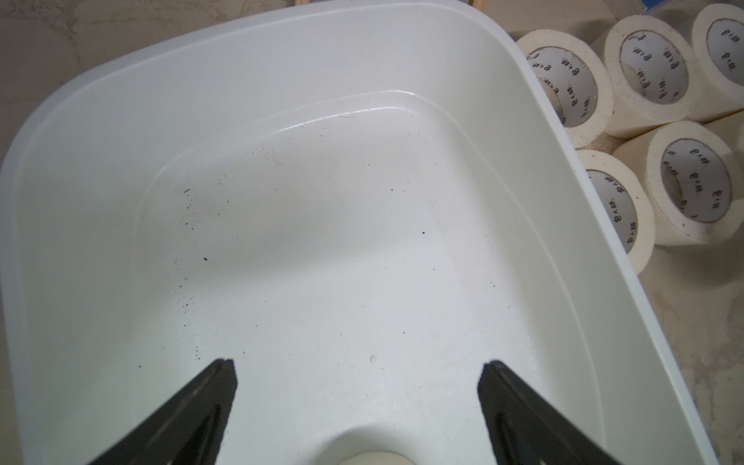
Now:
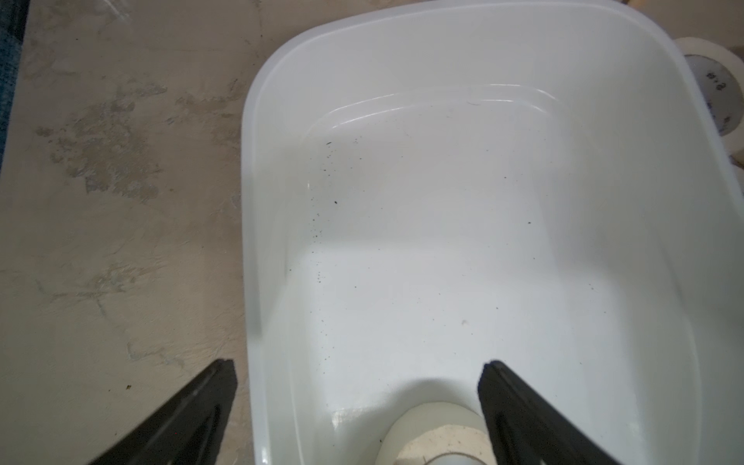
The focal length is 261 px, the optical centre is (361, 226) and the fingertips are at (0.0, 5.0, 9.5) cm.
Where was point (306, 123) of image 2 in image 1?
[141, 176]
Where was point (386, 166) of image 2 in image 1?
[261, 204]
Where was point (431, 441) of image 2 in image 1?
out of view
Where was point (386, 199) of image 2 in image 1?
[267, 241]
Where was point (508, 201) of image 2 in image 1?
[399, 214]
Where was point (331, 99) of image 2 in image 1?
[169, 143]
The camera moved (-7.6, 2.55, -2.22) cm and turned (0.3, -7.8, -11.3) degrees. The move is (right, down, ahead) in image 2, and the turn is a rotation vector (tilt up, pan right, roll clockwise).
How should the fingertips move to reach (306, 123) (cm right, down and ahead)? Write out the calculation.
Match in image 1: (141, 176)
Lens distortion: small
Without the rotation = (141, 176) rotated by (-0.3, 7.8, 11.3) degrees = (208, 147)
Parallax in x = 208 − 306 = -98 px
Pixels from centre = 208 − 361 = -153 px
Depth = (focal length × move right − pixels from centre × move ahead) / parallax = (261 × (-7.6) − (-153) × (-2.22)) / (-98) = (-1983.6 − 339.66) / (-98) = -2323.26 / (-98) = 23.7 cm
Right of the camera ≈ -5.0 cm
Down from the camera ≈ -8.7 cm
From the fingertips = (right, down, depth) − fingertips = (-5.0, -8.7, 23.7) − (0.0, 5.0, 9.5) = (-5.0, -13.7, 14.2) cm
Between the fingers? no
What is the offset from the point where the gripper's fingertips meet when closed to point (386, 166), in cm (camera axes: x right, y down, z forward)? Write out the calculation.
Match in image 1: (261, 204)
Lens distortion: small
Without the rotation = (261, 204) rotated by (-0.3, 7.8, 11.3) degrees = (306, 191)
Parallax in x = 306 − 386 = -80 px
Pixels from centre = 306 − 361 = -55 px
Depth = (focal length × move right − pixels from centre × move ahead) / parallax = (261 × (-7.6) − (-55) × (-2.22)) / (-80) = (-1983.6 − 122.1) / (-80) = -2105.7 / (-80) = 26.3 cm
Right of the camera ≈ 2.5 cm
Down from the camera ≈ -5.6 cm
From the fingertips = (right, down, depth) − fingertips = (2.5, -5.6, 26.3) − (0.0, 5.0, 9.5) = (2.5, -10.6, 16.8) cm
Between the fingers? no
